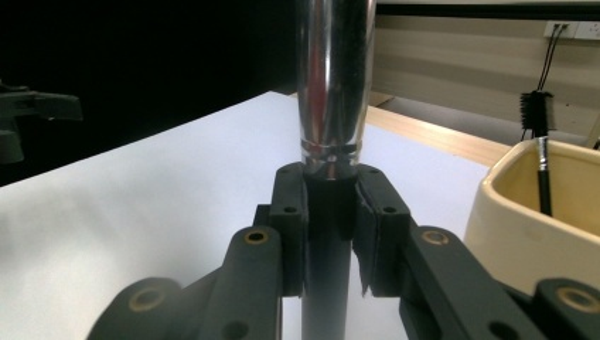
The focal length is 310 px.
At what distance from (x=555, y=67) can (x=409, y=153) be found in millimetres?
1134

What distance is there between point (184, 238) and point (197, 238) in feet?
0.044

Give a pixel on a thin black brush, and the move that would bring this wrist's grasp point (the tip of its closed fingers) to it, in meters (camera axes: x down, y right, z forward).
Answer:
(538,142), offset (-0.023, 0.136, 0.073)

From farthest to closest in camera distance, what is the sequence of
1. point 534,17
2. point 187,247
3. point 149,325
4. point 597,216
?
point 534,17, point 187,247, point 597,216, point 149,325

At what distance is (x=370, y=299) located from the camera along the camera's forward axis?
0.230 metres

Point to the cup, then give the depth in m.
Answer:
(538, 228), 0.138 m

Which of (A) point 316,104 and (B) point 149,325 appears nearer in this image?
(B) point 149,325

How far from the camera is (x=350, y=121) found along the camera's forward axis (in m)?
0.083

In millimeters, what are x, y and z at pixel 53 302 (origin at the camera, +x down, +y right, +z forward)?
(112, -206, 256)

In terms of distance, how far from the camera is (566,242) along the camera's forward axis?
5.18 inches

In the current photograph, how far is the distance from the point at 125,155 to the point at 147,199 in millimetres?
147

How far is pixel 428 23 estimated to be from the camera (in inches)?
54.42

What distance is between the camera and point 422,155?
0.387 m

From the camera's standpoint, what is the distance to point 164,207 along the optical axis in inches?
13.76

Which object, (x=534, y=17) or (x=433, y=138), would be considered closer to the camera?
(x=433, y=138)

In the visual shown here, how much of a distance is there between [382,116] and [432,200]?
10.15 inches

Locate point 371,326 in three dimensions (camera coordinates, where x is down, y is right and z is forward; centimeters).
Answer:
(11.0, 5.0, 21.3)

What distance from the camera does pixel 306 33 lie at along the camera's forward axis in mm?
76

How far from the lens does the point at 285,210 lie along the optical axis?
0.255 ft
